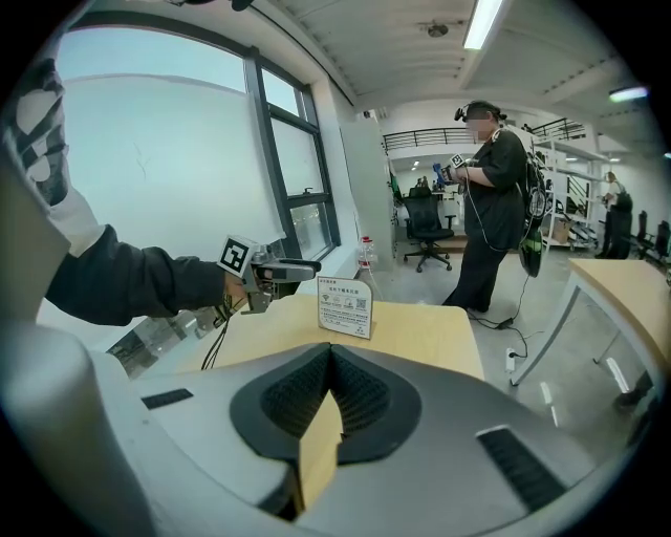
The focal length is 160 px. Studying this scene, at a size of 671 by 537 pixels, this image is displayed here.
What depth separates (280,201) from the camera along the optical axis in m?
1.132

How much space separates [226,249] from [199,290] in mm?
96

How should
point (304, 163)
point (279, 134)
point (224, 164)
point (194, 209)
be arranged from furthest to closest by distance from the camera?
point (304, 163) > point (279, 134) > point (224, 164) > point (194, 209)

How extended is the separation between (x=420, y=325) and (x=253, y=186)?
48.42 inches

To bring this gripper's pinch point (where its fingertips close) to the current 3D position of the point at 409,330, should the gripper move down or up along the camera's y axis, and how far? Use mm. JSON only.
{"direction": "down", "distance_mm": 81}

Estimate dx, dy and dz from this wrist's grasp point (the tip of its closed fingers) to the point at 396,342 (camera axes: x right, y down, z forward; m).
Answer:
(0.135, 0.096, 0.178)

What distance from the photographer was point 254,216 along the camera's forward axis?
101.5cm

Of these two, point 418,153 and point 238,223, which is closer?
point 238,223

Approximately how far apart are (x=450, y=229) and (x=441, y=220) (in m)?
0.373

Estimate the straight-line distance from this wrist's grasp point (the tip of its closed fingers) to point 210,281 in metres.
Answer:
0.282

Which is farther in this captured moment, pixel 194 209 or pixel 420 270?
pixel 420 270

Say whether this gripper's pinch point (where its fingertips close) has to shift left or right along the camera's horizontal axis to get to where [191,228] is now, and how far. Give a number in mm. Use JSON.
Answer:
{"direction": "left", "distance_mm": 723}

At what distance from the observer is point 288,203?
1192 millimetres

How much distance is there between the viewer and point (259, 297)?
304 mm

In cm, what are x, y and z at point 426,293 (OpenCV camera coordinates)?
(94.0, 26.0, 144.0)

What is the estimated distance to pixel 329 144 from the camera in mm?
1582

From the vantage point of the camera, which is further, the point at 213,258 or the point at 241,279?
the point at 213,258

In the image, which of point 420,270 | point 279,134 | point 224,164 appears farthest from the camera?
point 420,270

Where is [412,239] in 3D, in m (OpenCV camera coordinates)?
(1.041, -0.358, 1.909)

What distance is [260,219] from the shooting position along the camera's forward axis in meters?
1.067

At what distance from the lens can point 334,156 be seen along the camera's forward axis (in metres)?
1.633

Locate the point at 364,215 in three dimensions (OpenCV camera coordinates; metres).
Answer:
(0.380, -0.614, 1.808)

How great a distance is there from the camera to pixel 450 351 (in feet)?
0.752

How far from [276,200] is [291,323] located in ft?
3.412

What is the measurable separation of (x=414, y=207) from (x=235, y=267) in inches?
94.87

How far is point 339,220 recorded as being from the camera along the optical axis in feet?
6.458

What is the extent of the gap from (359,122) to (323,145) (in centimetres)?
49.1
